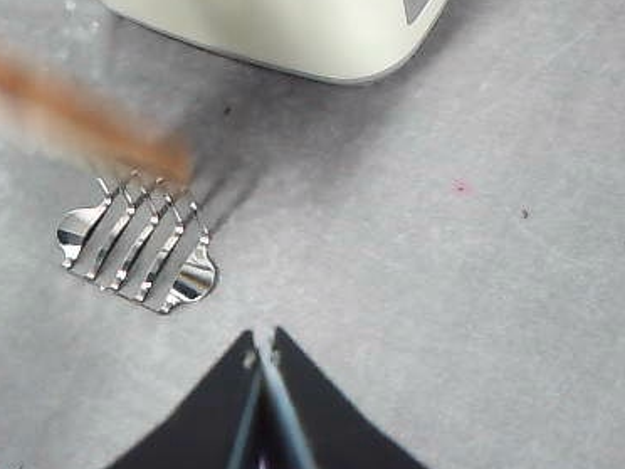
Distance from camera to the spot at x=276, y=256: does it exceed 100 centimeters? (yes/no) no
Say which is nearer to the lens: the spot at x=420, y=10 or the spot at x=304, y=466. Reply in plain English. The spot at x=304, y=466 is nearer the lens.
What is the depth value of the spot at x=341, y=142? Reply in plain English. It's 46.0 centimeters away.
